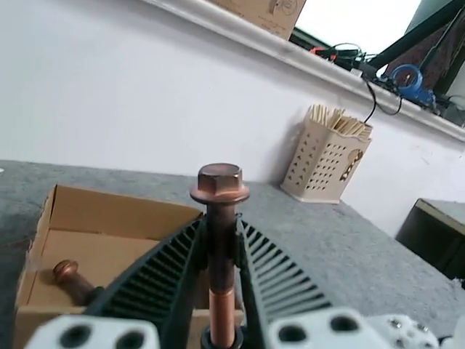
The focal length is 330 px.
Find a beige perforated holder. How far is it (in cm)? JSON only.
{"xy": [325, 161], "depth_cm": 63.5}
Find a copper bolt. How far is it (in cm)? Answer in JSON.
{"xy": [220, 218], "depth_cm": 12.0}
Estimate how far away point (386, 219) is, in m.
1.043
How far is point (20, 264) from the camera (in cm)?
27.9
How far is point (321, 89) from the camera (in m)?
0.634
